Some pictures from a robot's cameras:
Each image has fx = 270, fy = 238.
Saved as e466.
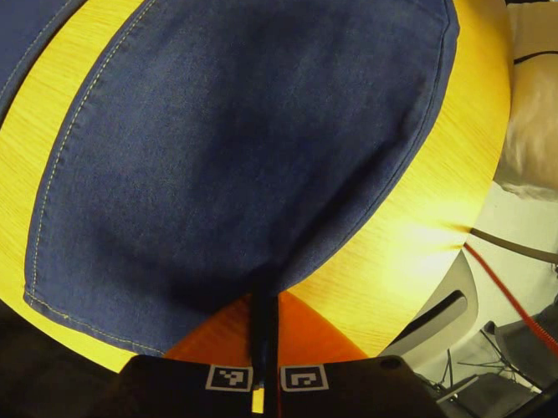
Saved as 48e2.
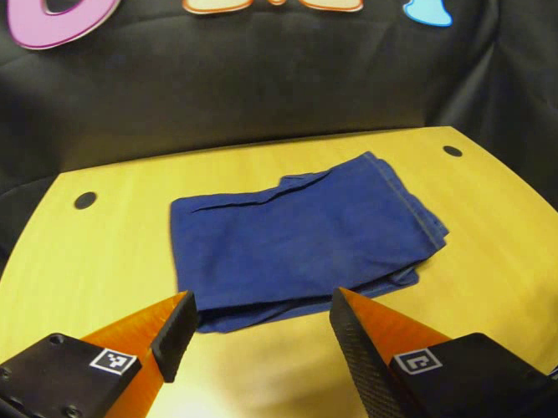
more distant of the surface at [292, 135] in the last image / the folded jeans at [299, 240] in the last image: surface at [292, 135] in the last image
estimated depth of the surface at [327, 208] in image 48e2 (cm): 34.1
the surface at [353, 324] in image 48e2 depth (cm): 11.1
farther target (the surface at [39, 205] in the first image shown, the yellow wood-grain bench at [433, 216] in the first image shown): yellow wood-grain bench at [433, 216] in the first image shown
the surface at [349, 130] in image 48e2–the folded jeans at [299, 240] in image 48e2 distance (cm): 34.9
